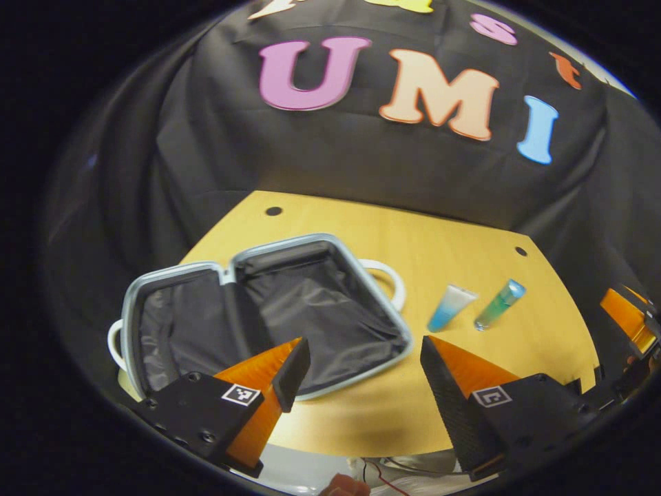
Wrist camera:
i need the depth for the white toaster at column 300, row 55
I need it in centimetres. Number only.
Not visible
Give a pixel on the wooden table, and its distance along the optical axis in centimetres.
column 410, row 234, 59.4 cm
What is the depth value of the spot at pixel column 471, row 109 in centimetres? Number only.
39.6
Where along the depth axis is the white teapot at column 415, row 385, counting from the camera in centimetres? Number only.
No white teapot in view
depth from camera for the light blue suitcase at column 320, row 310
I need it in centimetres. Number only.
37.3
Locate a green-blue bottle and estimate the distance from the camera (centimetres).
column 499, row 304, 28.1 cm
